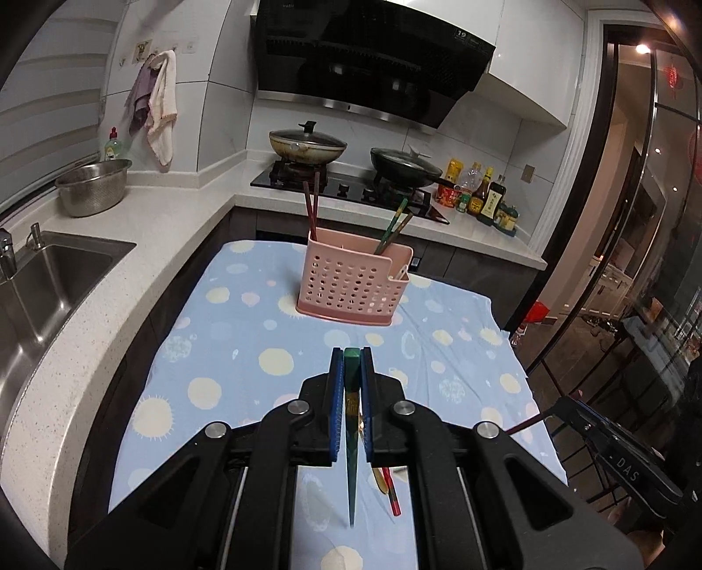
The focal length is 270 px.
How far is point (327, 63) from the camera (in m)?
0.855
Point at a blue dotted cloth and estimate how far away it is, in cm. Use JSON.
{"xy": [240, 351], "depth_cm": 37.9}
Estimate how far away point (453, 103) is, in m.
0.974
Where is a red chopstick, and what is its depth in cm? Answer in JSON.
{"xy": [386, 472], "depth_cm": 27.6}
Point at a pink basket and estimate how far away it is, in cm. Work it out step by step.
Position in the image: (347, 283)
Endpoints: (304, 269), (404, 289)
Size in the image = √((404 - 304)² + (289 - 269)²) = 102 px
Physical size ≈ 17.8 cm
Depth = focal length × physical size / size in the image = 270 × 17.8 / 102 = 47.1 cm
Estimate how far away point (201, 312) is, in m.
0.412
